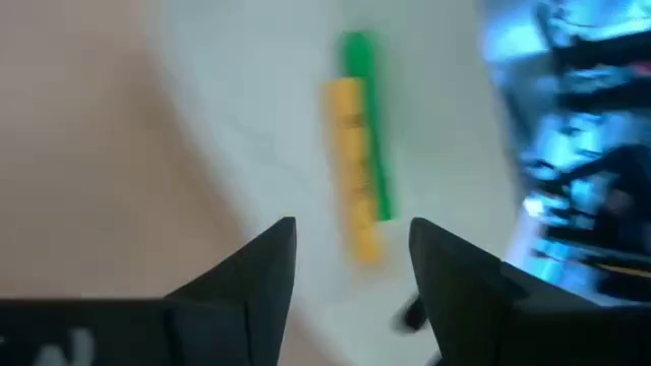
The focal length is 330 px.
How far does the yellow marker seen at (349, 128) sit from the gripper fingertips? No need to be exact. Roughly 4 inches.
